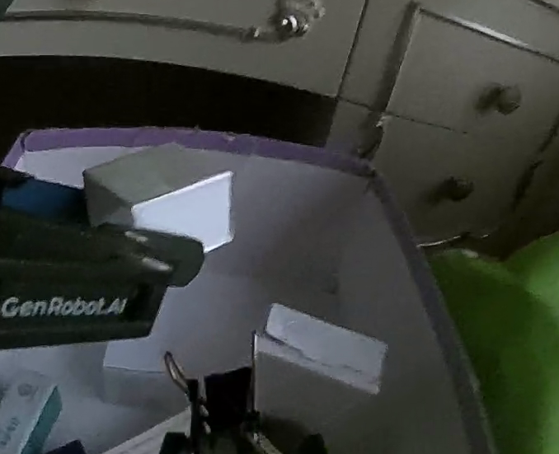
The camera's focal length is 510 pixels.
From where this photo was taken, how far away is the point at (425, 263)? Round it. 27 cm
From where this photo was taken, how far away is the point at (206, 191)? Round it. 18 cm
From where this photo was taken, how far away is the point at (368, 83)? Round it. 44 cm
From where this photo was taken, how far away is the point at (195, 60)? Round it. 43 cm
From where this photo was taken, how far away is the point at (220, 347)? Round it. 32 cm
From where this photo was taken, how far away is the point at (548, 285)? Round it. 24 cm
